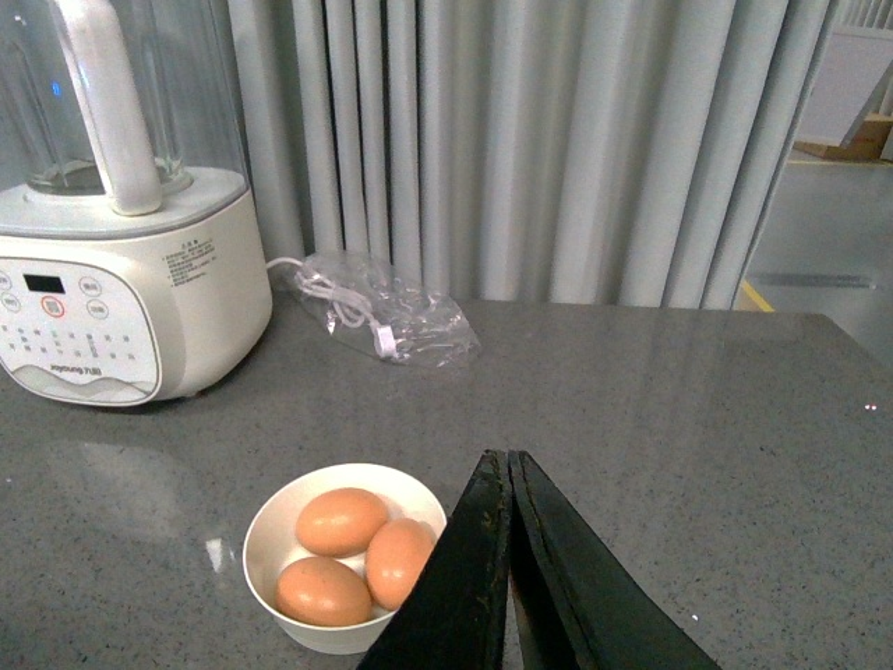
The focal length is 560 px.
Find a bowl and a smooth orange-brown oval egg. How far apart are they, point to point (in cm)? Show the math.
Bowl: at (274, 547), depth ≈ 34.4 cm
Smooth orange-brown oval egg: at (321, 592), depth ≈ 29.8 cm
Offset in the image plane ≈ 4.0 cm
Depth offset = 34.4 - 29.8 = 4.6 cm
Distance = √(offset in the image plane² + depth offset²) = √(4.0² + 4.6²) = 6.1 cm
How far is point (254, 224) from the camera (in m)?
0.553
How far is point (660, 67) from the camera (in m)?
0.598
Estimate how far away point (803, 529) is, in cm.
39.7
